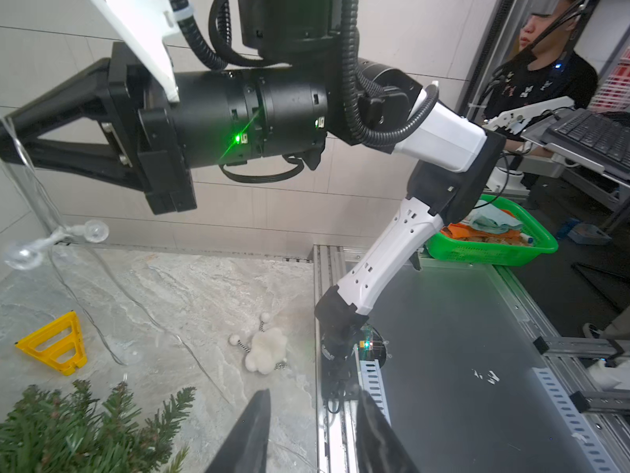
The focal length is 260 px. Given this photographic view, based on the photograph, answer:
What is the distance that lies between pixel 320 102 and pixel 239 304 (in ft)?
1.651

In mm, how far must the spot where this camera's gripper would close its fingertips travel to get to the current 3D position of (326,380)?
444

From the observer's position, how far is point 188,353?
0.506 meters

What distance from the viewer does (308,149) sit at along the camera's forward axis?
0.224m

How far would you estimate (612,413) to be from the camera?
0.495 meters

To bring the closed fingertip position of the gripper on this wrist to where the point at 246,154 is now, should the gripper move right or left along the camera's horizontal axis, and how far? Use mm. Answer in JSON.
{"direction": "left", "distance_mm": 52}

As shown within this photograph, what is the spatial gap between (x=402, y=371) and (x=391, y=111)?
475 millimetres

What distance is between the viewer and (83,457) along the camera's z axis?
181 mm

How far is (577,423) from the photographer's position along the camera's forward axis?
47.8 centimetres

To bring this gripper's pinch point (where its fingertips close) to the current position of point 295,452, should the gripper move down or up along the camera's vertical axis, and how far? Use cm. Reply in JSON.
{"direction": "down", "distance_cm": 26.7}

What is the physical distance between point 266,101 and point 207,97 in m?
0.038

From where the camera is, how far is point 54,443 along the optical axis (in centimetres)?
17.5

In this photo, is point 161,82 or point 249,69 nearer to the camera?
point 161,82

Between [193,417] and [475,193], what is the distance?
1.785 ft

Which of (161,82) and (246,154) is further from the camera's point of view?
(246,154)

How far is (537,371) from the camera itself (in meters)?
0.550

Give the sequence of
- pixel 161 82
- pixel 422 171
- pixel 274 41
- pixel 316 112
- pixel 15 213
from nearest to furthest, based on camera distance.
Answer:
pixel 161 82
pixel 274 41
pixel 316 112
pixel 422 171
pixel 15 213

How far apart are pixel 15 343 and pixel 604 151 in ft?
3.380

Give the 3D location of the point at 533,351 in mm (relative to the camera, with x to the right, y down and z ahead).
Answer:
(494, 243, 586)

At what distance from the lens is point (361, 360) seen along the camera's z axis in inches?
20.70

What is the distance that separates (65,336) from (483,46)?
0.941m

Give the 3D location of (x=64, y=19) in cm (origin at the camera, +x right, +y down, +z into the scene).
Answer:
(-44.4, -36.1, 48.1)

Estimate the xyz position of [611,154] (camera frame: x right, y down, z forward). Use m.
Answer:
(0.431, -0.111, 0.392)

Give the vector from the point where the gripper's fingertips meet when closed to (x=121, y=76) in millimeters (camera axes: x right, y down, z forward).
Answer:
(-109, -139, 59)

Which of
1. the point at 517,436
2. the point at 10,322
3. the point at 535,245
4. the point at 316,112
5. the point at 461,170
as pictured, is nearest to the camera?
the point at 316,112

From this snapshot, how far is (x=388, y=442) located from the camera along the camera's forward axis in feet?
0.214

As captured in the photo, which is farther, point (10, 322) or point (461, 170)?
point (10, 322)
